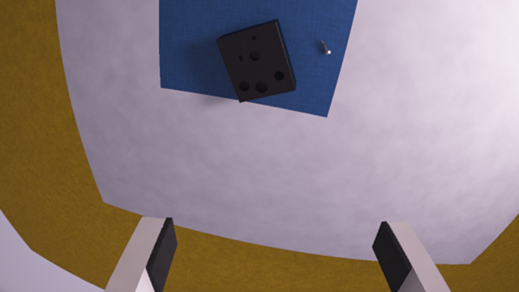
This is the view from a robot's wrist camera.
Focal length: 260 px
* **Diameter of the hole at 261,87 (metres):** 0.019
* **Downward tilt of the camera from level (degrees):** 54
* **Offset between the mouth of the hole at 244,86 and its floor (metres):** 0.014
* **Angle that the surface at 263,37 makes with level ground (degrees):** 0
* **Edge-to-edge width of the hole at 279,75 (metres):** 0.015
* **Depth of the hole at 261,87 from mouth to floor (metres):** 0.014
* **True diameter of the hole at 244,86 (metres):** 0.017
